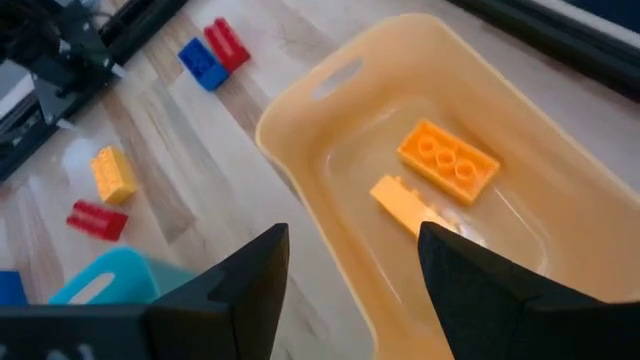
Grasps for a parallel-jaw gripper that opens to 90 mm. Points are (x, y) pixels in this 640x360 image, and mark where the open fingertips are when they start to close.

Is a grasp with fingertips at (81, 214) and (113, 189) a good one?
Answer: No

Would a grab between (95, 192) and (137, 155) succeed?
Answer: Yes

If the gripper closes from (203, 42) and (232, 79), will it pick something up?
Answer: Yes

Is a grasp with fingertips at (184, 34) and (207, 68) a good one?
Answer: No

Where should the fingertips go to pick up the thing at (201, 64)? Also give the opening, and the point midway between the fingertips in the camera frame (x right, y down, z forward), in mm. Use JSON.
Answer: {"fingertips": [[191, 84], [246, 32]], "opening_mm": 89, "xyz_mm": [-124, -142, 376]}

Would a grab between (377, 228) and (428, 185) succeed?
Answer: Yes

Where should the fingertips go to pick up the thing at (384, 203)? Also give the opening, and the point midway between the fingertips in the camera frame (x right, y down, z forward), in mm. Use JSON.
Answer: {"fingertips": [[387, 234], [430, 190]], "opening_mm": 46, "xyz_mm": [63, 24, 242]}

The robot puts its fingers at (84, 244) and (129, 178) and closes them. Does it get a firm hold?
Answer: No

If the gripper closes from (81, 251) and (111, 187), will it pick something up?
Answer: No

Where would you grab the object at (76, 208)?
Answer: [[87, 197], [105, 256]]

